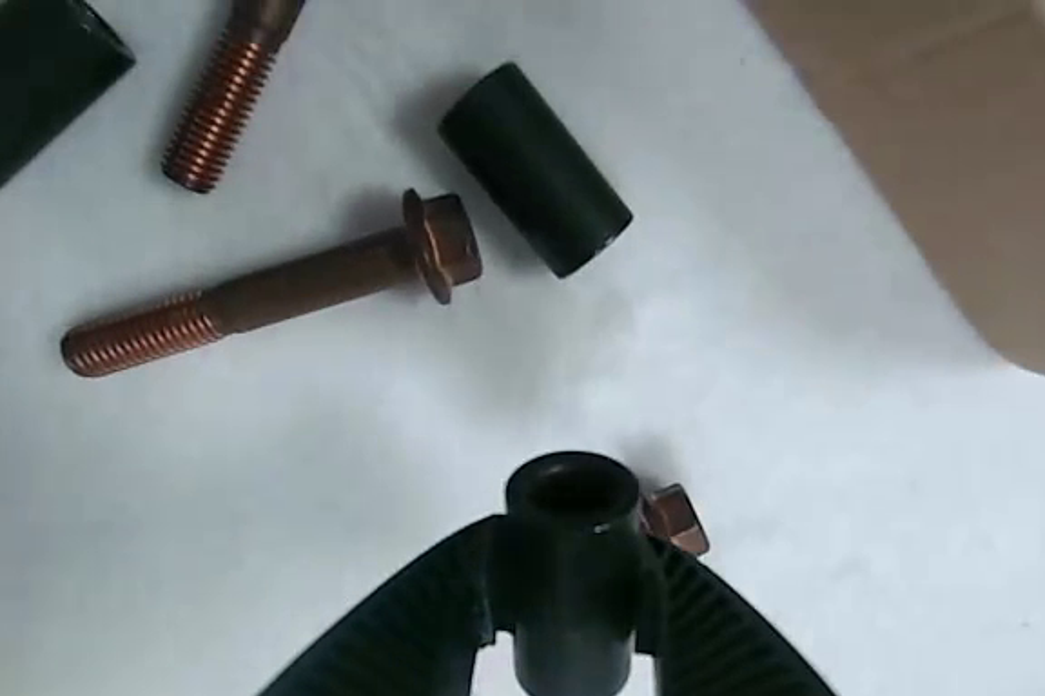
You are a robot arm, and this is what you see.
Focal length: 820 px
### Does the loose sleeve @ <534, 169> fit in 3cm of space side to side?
yes

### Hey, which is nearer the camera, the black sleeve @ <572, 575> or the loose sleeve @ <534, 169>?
the black sleeve

